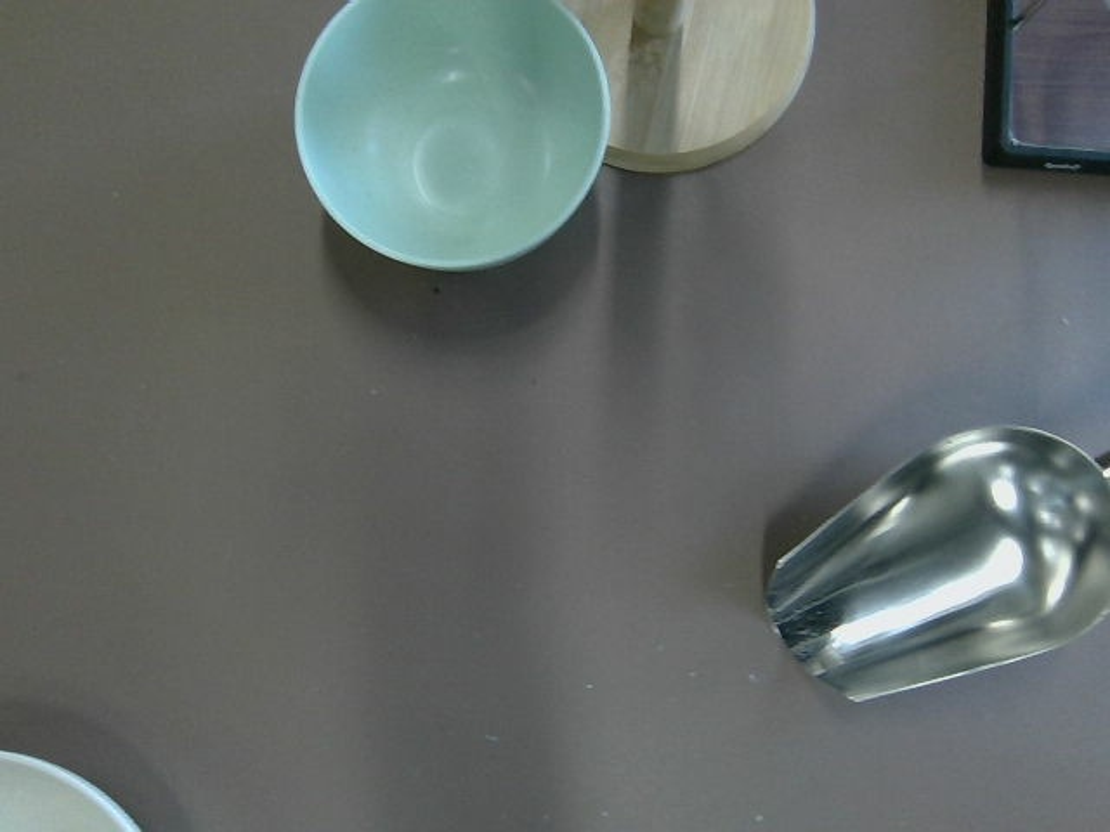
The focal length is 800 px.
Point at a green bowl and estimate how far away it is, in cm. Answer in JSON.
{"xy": [453, 120], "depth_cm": 39.1}
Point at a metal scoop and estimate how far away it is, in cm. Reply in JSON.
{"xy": [965, 564], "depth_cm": 34.9}
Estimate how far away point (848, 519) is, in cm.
35.4
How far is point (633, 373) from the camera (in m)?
0.39
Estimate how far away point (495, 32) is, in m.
0.37
